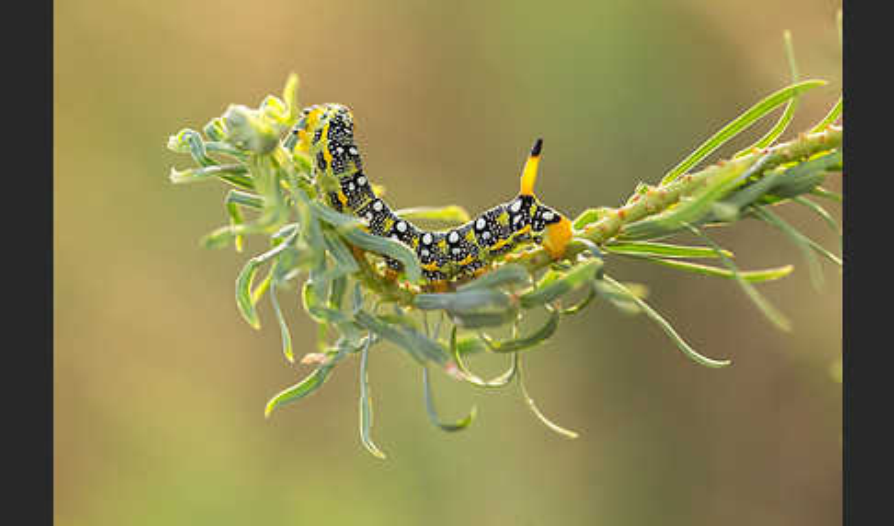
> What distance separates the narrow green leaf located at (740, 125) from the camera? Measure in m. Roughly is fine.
about 0.17 metres
